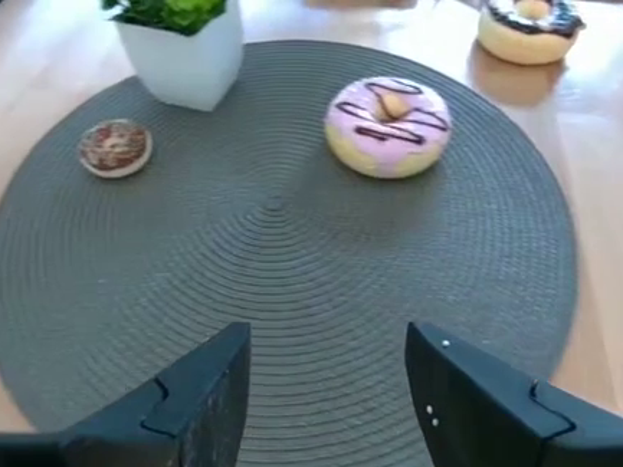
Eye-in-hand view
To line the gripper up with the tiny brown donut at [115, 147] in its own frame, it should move 13 centimeters to the left and 2 centimeters up.
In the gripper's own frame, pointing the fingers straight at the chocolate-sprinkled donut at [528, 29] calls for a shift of 18 centimeters to the right and 11 centimeters up.
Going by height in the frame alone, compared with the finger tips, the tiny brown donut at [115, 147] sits higher.
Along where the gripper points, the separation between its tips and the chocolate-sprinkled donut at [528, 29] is 33 centimeters.
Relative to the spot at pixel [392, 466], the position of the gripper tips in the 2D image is higher.
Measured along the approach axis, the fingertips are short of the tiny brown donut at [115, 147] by 23 centimeters.
